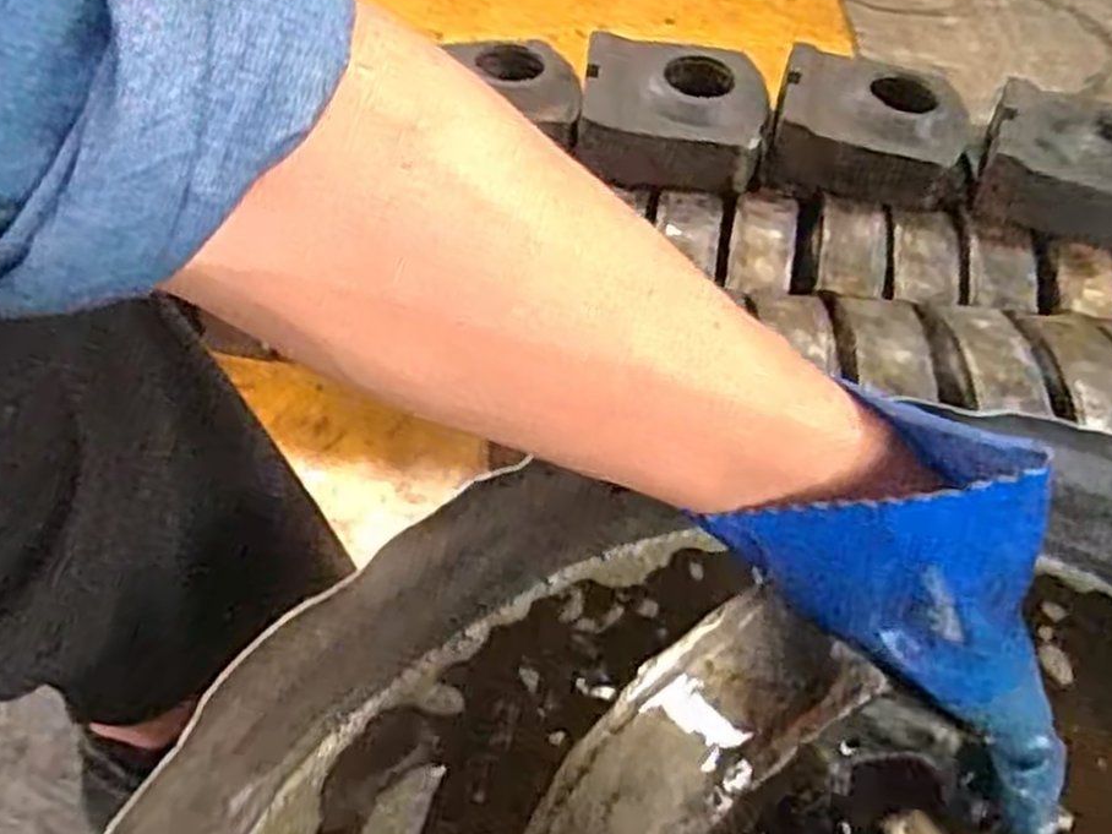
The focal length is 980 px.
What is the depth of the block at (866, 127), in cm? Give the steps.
Endpoints: (773, 114), (963, 155)
True span ≈ 19.9 cm
Span in the image = √((963 − 773)² + (155 − 114)²) = 194 px
Depth = focal length × true span / span in the image = 980 × 19.9 / 194 = 100.5 cm
